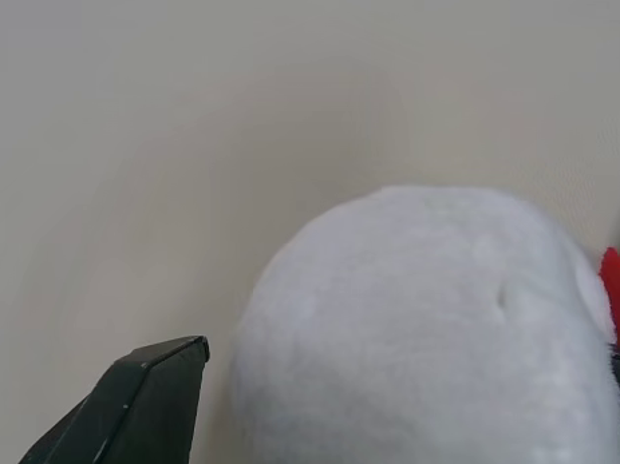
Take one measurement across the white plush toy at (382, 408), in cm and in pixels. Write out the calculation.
Real size ≈ 5.9 cm
Edges: (244, 434), (611, 366)
Apparent size = sqrt((611 - 244)^2 + (434 - 366)^2) = 373 px
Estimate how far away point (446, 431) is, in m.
0.070
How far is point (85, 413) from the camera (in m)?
0.068
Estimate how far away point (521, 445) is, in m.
0.069
